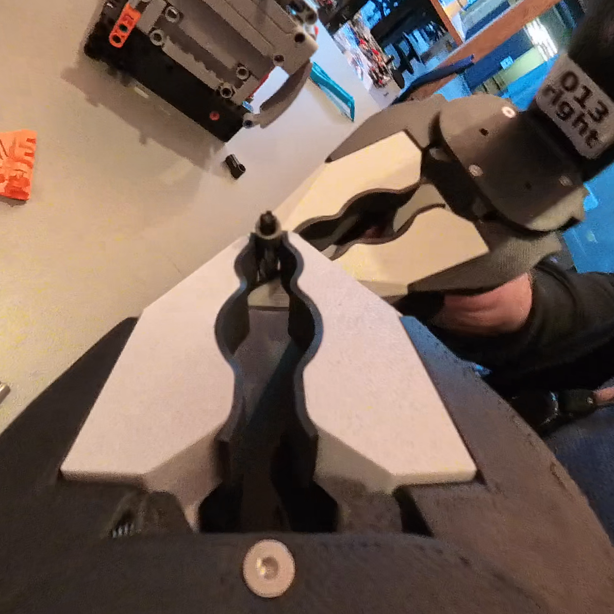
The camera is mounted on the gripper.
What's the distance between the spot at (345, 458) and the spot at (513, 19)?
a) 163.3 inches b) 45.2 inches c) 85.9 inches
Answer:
a) 163.3 inches
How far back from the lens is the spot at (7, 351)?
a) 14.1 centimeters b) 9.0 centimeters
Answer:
a) 14.1 centimeters
